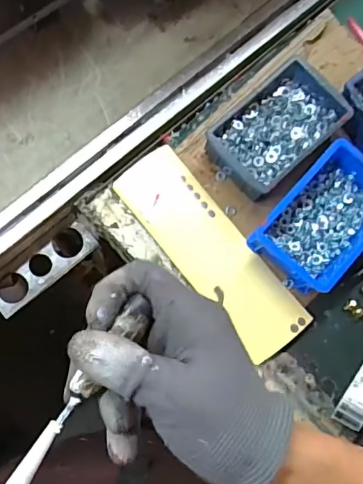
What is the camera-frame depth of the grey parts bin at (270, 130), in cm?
56.2
